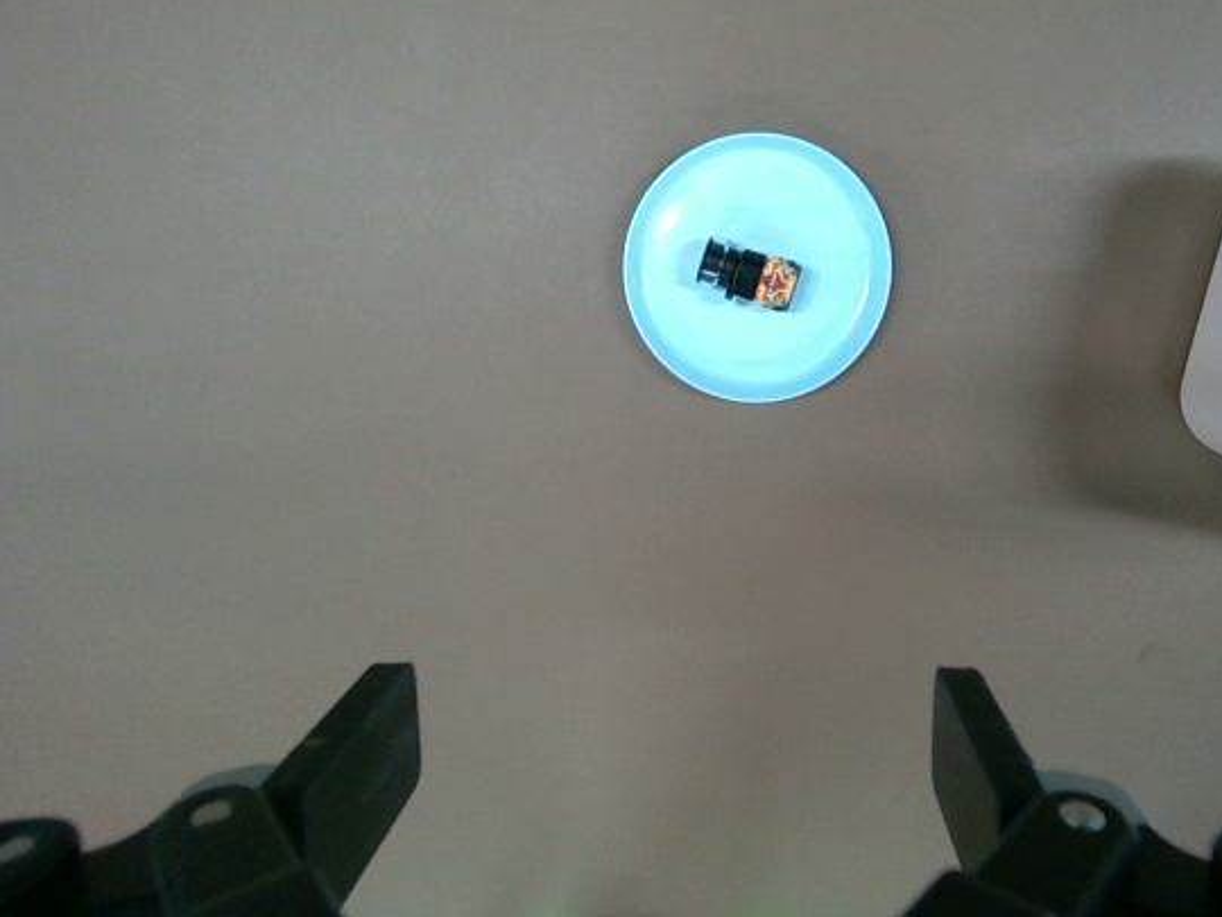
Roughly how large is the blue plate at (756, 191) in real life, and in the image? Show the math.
Actual span ≈ 18.5 cm
Edge pixels: (756, 134), (756, 401)
Span in pixels = 401 − 134 = 267 px
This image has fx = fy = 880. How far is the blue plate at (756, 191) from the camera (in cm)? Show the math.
Distance from the camera = focal length × actual span ÷ span in pixels = 880 × 18.5 ÷ 267 = 61.0 cm
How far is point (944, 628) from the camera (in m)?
0.661
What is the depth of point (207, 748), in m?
0.683
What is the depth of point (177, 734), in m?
0.681
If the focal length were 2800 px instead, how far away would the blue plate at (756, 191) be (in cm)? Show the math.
Distance from the camera = focal length × actual span ÷ span in pixels = 2800 × 18.5 ÷ 267 = 194.0 cm
